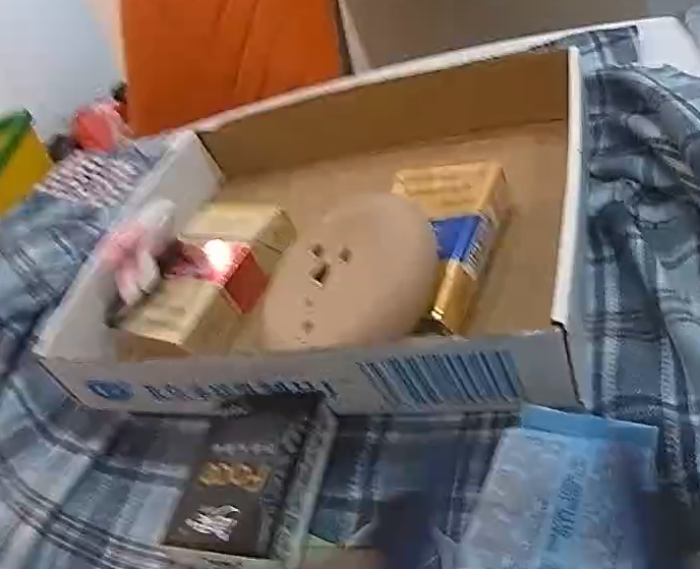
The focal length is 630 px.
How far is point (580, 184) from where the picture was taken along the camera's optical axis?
202 millimetres

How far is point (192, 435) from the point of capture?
254 millimetres

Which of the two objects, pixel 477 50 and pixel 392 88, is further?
pixel 477 50

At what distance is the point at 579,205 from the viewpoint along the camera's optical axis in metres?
0.20

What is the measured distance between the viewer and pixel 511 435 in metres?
0.16

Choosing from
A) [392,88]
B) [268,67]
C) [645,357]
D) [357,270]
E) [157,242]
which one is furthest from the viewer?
[268,67]

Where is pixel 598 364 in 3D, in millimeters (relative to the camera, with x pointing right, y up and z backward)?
(80, -27, -190)

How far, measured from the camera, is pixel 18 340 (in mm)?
350

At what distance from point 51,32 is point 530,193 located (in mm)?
3321

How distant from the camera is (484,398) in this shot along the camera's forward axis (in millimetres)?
192

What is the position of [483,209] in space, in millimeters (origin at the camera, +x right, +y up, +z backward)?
(53, 30, -245)

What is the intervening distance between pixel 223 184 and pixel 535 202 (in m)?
0.21

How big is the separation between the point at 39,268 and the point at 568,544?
0.39 metres

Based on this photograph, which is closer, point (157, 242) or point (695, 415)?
point (695, 415)

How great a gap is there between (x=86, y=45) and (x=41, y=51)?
293mm

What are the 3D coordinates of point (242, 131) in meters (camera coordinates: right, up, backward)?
(-0.070, 0.092, -0.377)

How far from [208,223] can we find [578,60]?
20.1cm

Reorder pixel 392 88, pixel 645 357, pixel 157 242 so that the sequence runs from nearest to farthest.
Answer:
pixel 645 357
pixel 157 242
pixel 392 88

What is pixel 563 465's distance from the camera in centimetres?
14.5

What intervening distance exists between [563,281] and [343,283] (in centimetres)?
8.8

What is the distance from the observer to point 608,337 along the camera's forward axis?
0.644 ft

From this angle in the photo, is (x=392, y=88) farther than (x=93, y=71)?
No

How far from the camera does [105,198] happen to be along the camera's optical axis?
1.555 ft
